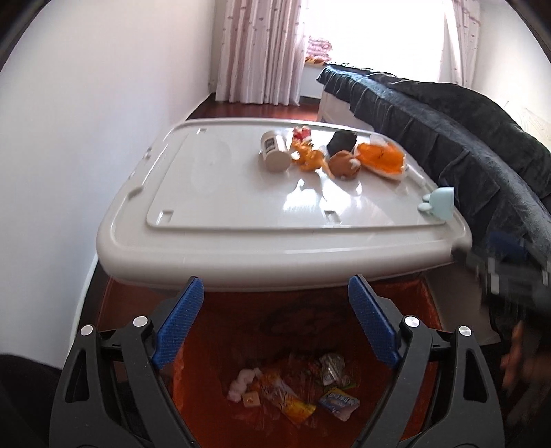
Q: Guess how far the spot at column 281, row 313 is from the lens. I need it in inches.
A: 11.1 inches, roughly.
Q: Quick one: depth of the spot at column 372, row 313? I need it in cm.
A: 8.1 centimeters from the camera.
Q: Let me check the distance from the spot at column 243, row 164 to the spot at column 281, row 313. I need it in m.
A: I get 0.252 meters.
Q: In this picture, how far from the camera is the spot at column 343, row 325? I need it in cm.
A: That's 33.5 centimeters.
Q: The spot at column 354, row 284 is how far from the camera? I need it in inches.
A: Looks like 4.1 inches.
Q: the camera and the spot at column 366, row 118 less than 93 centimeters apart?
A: yes
